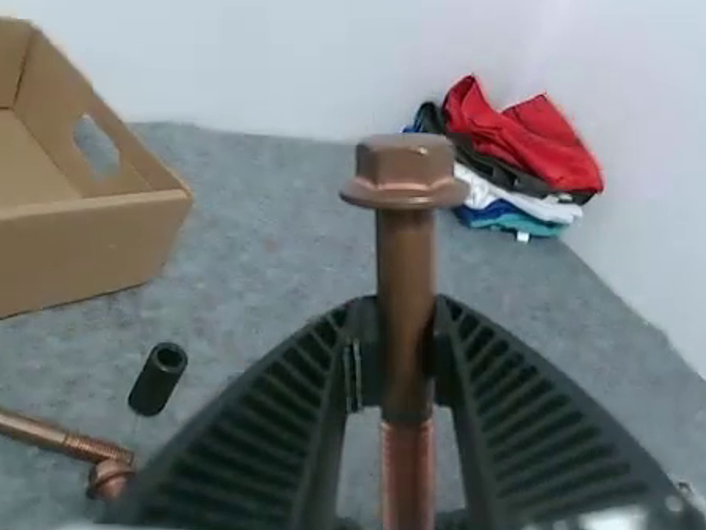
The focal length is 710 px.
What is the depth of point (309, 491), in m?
0.086
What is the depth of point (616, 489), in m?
0.084
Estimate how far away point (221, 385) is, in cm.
38.7
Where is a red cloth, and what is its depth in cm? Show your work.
Pixel: (528, 136)
Opposite edges: (447, 93), (594, 162)
Apparent size = sqrt((594 - 447)^2 + (162 - 93)^2) = 162 px
Real size: about 18.0 cm
Distance from the camera = focal length * real size / apparent size = 710 * 18.0 / 162 = 78.9 cm
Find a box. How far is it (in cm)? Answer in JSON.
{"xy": [48, 223], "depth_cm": 33.0}
